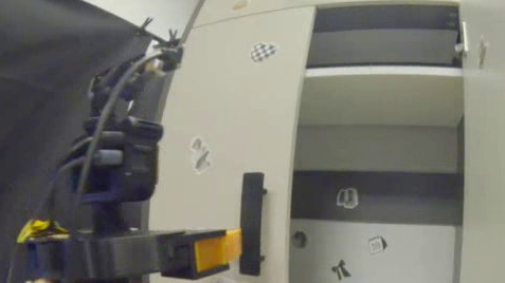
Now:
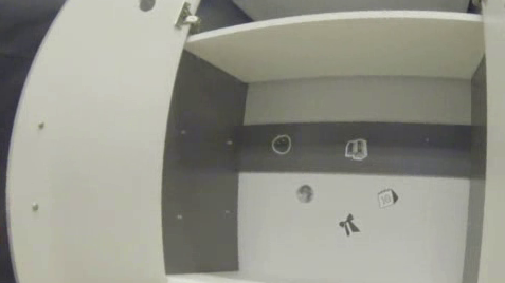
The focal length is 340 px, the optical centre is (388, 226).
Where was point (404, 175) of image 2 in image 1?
[393, 223]
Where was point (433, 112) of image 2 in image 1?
[420, 161]
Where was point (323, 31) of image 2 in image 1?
[319, 84]
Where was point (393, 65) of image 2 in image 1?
[382, 116]
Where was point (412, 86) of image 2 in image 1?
[400, 135]
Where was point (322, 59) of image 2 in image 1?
[315, 109]
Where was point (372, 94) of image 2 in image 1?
[361, 143]
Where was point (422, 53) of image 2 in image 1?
[411, 105]
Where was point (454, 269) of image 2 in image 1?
out of view
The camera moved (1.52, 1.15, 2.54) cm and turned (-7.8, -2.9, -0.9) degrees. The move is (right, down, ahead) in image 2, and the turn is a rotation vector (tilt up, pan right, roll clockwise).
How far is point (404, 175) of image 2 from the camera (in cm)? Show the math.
Same point in image 1: (393, 223)
Lens distortion: too large to triangulate
Depth by eye ≈ 69.6 cm
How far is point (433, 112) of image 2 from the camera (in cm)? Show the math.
Same point in image 1: (420, 161)
Lens distortion: too large to triangulate
Depth by eye ≈ 66.1 cm
